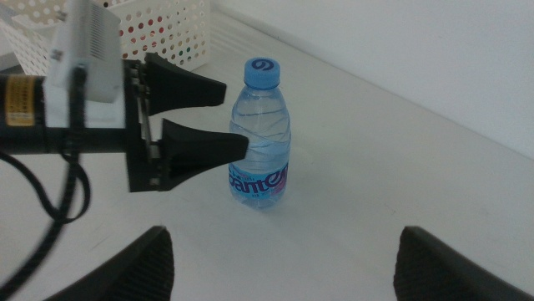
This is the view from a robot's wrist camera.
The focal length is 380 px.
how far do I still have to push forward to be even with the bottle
Approximately 0.225 m.
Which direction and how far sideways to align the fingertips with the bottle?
0.012 m left.
